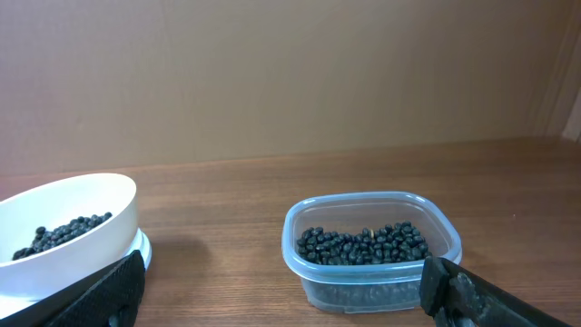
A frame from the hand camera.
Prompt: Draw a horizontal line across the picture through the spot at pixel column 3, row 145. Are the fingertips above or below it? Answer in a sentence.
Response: The fingertips appear below the spot at pixel column 3, row 145 in the picture.

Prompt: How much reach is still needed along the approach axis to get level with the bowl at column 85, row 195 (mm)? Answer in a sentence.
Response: Counting only the direction the gripper points, the bowl at column 85, row 195 is ahead of the jaw tips by 259mm.

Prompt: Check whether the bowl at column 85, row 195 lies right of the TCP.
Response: No.

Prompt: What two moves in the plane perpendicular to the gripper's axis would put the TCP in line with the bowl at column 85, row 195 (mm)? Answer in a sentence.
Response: To line the gripper up with the bowl at column 85, row 195 in its own frame, it should move 268mm left and 128mm down.

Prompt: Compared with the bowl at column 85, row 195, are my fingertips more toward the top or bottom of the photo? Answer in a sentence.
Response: The fingertips are nearer the bottom of the photo than the bowl at column 85, row 195.

